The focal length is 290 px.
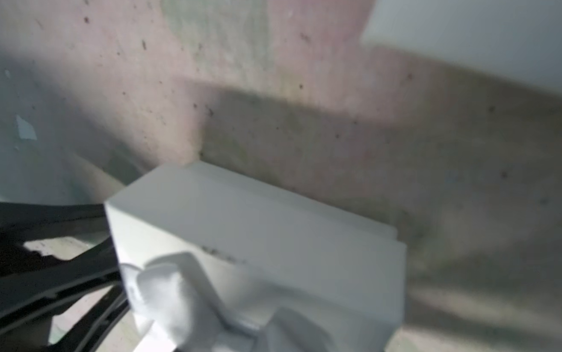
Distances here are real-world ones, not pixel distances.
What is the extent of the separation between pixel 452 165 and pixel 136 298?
9.4 centimetres

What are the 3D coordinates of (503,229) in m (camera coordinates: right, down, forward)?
(0.056, 0.013, 0.075)

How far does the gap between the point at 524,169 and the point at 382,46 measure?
0.042m

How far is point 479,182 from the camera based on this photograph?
73mm

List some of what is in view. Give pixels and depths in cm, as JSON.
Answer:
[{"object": "pale ribbon bow", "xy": [233, 345], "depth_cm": 7.3}]

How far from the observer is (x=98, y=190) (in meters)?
0.137

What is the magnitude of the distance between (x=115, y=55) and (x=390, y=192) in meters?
0.102

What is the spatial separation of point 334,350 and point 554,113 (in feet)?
0.220

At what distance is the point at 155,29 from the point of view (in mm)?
92

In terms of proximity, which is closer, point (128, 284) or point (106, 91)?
point (128, 284)

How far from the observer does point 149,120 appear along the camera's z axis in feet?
0.352

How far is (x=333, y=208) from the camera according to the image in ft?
0.296

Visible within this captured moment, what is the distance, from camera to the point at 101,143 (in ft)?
0.404

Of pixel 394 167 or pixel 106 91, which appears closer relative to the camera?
pixel 394 167

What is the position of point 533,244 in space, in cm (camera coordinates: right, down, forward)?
(6.3, 1.6, 7.4)

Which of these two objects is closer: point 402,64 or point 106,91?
point 402,64

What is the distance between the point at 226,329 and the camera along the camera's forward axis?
0.075 metres

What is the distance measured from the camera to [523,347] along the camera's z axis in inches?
3.33
